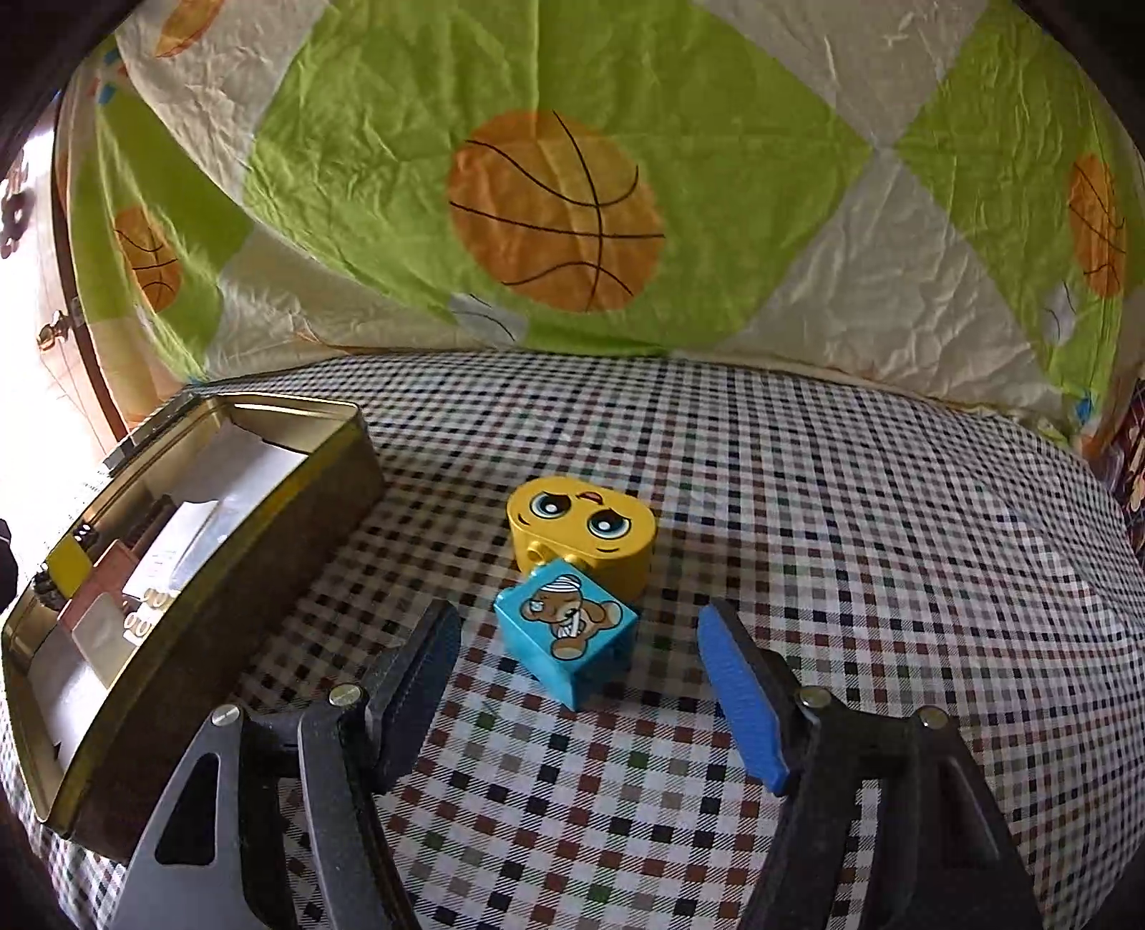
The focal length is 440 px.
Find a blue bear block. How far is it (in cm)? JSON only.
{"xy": [558, 621], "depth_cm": 13.8}
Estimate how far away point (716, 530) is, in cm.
20.7
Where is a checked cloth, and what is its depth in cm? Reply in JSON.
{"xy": [920, 554], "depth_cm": 18.4}
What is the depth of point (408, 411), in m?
0.308
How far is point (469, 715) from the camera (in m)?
0.141
